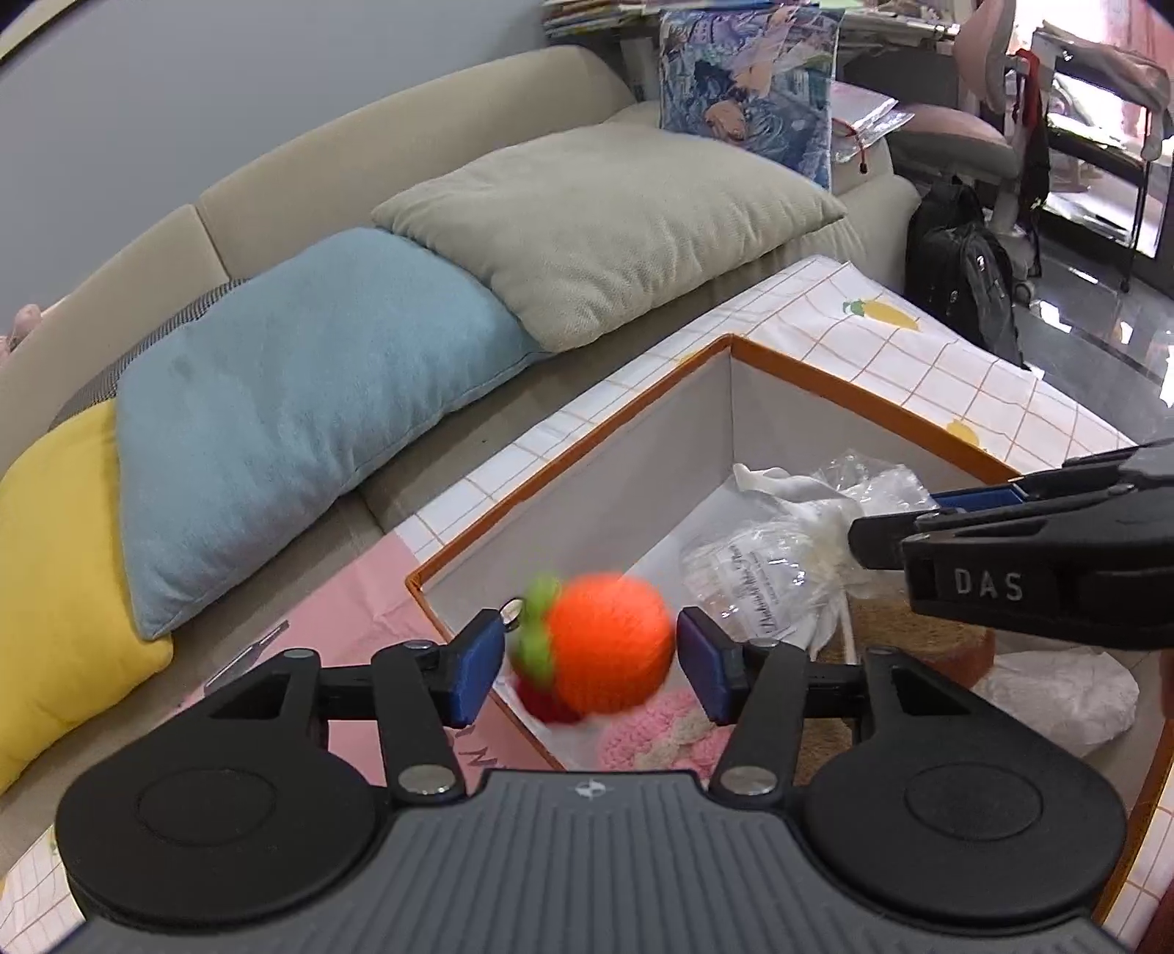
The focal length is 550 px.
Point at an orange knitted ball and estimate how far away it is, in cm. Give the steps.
Pixel: (613, 643)
Edge pixels: (551, 650), (674, 635)
Apparent size = √((674 - 551)² + (650 - 635)²) = 124 px
Real size ≈ 3.1 cm
Distance = focal length · real size / apparent size = 550 · 3.1 / 124 = 13.8 cm
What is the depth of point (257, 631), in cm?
37.2
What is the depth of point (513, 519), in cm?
24.4
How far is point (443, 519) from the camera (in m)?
0.401
